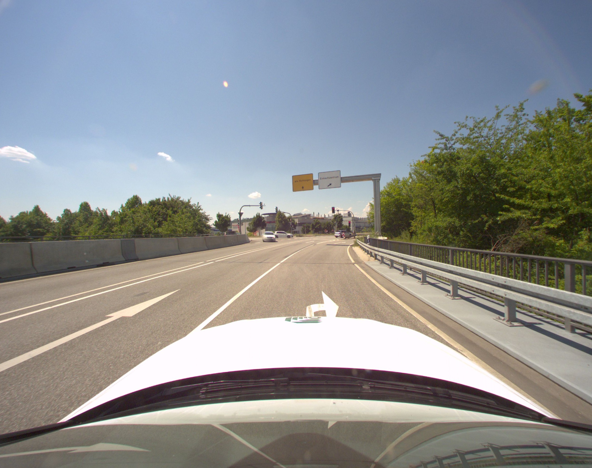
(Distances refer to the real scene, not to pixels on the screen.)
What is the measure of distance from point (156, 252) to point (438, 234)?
1919 centimetres

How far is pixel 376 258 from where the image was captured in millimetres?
11406

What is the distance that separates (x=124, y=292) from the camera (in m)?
5.77

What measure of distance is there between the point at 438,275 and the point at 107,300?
24.9 feet

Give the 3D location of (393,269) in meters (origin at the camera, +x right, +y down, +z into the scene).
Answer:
(3.60, 1.38, 8.55)

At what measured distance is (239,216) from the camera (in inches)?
1389

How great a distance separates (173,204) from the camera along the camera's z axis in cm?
2958

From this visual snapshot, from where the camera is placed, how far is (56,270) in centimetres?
856

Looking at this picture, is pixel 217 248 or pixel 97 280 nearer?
pixel 97 280

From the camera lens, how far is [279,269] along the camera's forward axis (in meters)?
9.42

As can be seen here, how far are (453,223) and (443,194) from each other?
2053 millimetres

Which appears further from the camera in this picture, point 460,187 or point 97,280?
point 460,187

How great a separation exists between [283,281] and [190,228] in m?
22.4

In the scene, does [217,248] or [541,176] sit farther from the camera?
[217,248]

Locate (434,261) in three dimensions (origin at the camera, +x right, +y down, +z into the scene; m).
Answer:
(3.22, 0.68, 5.33)

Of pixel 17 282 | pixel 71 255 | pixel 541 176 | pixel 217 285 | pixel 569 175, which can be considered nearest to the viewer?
pixel 217 285

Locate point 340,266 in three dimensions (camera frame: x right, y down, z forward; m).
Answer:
(1.88, 1.53, 10.23)

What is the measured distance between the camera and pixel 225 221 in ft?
233

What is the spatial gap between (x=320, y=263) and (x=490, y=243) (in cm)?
1310

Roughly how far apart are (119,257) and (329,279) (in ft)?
36.1

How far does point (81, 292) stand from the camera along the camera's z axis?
5.72 m

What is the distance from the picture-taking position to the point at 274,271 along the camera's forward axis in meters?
8.71

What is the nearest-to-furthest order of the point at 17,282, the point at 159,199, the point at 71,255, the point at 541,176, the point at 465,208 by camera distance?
the point at 17,282
the point at 71,255
the point at 541,176
the point at 465,208
the point at 159,199
